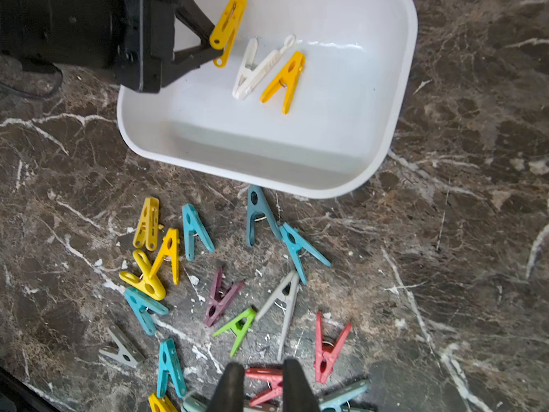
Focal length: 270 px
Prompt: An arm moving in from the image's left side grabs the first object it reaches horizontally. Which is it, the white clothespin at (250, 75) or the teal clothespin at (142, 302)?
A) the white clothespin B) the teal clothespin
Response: B)

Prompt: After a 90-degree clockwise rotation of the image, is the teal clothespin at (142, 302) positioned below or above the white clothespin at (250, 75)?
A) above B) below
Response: A)

